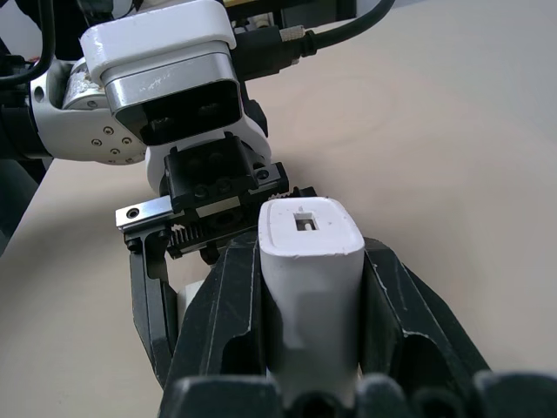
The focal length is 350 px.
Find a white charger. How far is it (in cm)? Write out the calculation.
Position in the image: (310, 239)
Endpoints: (274, 302), (358, 302)
Size in the image = 358 - 274 = 84 px
Physical size: about 1.7 cm
Depth = focal length * physical size / size in the image = 350 * 1.7 / 84 = 7.1 cm
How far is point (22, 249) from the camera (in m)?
0.258
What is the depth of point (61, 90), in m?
0.204
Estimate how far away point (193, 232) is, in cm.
14.9
